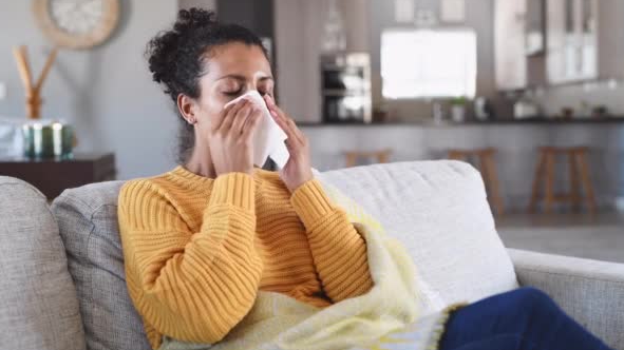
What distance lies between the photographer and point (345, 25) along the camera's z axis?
358 inches

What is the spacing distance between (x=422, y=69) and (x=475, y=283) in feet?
29.9

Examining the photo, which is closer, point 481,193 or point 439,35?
point 481,193

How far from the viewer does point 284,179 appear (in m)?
1.54

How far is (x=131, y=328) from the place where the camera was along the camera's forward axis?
1.40m

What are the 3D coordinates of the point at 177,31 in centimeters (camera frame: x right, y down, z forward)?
(-28, -30, 165)

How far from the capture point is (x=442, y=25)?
34.4 ft

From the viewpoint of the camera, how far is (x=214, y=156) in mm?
1416

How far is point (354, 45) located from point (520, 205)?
289cm

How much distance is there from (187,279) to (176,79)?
51cm

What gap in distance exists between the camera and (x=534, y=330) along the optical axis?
104 cm

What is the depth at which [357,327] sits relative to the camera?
1271 millimetres

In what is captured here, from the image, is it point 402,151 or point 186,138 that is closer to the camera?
point 186,138

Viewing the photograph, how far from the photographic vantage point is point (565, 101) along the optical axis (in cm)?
869

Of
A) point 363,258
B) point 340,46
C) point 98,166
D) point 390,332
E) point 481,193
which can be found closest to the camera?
point 390,332

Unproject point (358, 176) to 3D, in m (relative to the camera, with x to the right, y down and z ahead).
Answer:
(0.11, 0.00, 1.90)

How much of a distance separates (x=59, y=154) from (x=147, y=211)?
2.50 metres

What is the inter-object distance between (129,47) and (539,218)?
3669mm

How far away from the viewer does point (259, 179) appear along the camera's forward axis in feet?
5.21

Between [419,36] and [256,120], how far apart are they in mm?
9411

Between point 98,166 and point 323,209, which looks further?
point 98,166

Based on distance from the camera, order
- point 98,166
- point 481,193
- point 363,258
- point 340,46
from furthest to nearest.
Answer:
point 340,46 > point 98,166 > point 481,193 > point 363,258

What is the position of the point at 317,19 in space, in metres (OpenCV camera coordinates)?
(0.06, -1.77, 8.91)
